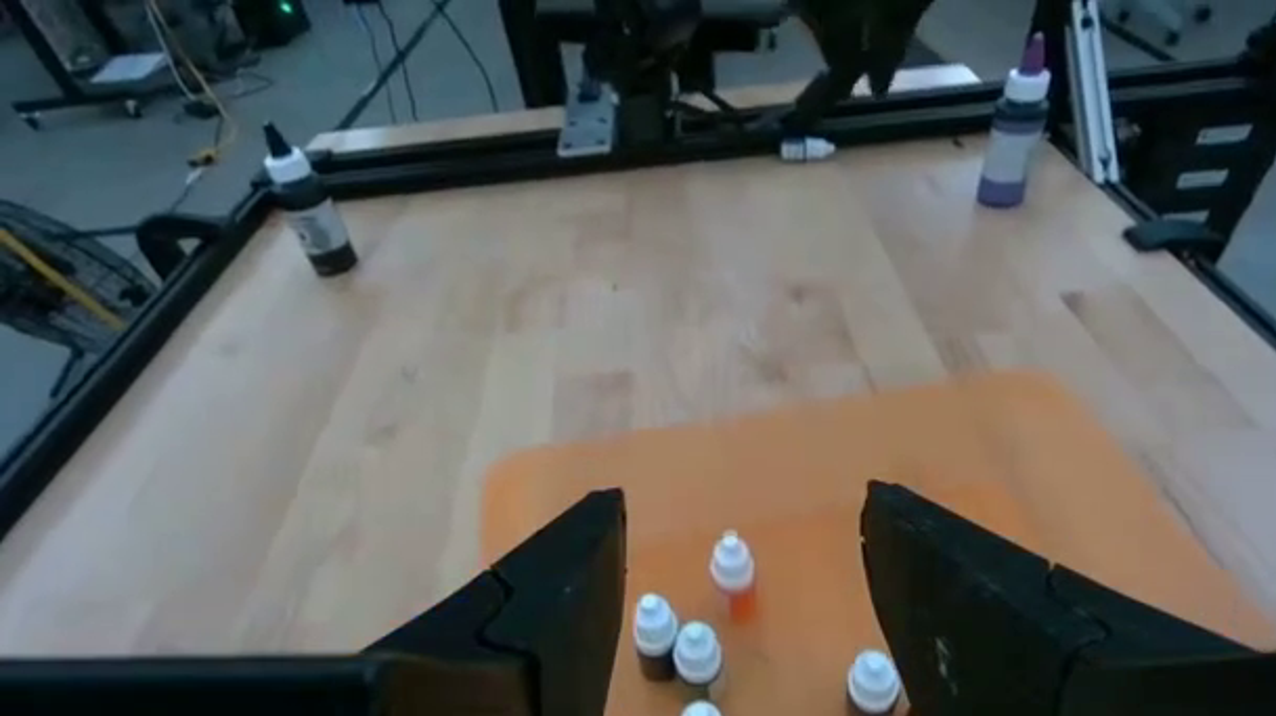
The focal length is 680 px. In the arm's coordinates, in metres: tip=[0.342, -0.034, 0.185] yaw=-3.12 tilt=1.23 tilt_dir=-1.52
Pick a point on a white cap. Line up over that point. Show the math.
White cap: pixel (872, 677)
Going straight down, the gripper lands: below the picture
Gap right in the picture ≈ 0.046 m
Gap up in the picture ≈ 0.041 m
Picture right, in the arm's axes = (cos(yaw), sin(yaw)) = (cos(-3.12), sin(-3.12)) = (-1.000, -0.022)
Picture up, in the arm's axes = (-sin(yaw), cos(yaw)) = (0.022, -1.000)
Move = gap right · picture right + gap up · picture up = 0.046 · (-1.000, -0.022) + 0.041 · (0.022, -1.000) = (-0.045, -0.042) m
Target = tip + move = (0.342, -0.034) + (-0.045, -0.042) = (0.297, -0.076) m
Length of the move = √((-0.045)² + (-0.042)²) = 0.062 m
Lined up before the move (within 0.02 m)? 0.062 ≥ 0.02, so no
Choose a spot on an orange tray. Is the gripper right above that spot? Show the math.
Orange tray: pixel (990, 440)
Going straight down, the gripper lands: below the picture
Gap right in the picture ≈ 0.141 m
Gap up in the picture ≈ 0.185 m
Picture right, in the arm's axes = (cos(yaw), sin(yaw)) = (cos(-3.12), sin(-3.12)) = (-1.000, -0.022)
Picture up, in the arm's axes = (-sin(yaw), cos(yaw)) = (0.022, -1.000)
Move = gap right · picture right + gap up · picture up = 0.141 · (-1.000, -0.022) + 0.185 · (0.022, -1.000) = (-0.137, -0.188) m
Target = tip + move = (0.342, -0.034) + (-0.137, -0.188) = (0.205, -0.222) m
Length of the move = √((-0.137)² + (-0.188)²) = 0.233 m
Lined up (within 0.02 m)? 0.233 ≥ 0.02, so no
